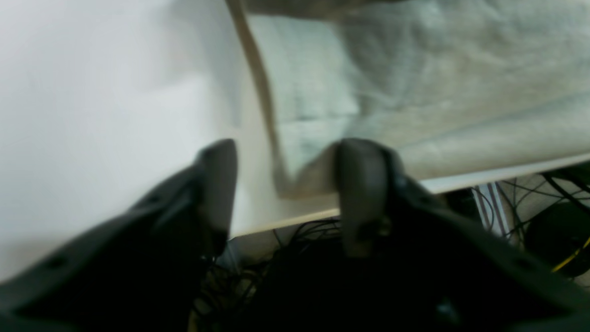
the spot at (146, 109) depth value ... 14 cm
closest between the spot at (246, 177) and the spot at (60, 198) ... the spot at (246, 177)
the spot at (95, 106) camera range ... 15 cm
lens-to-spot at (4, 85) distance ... 16 cm
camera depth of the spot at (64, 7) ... 14 cm
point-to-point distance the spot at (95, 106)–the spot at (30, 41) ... 6 cm
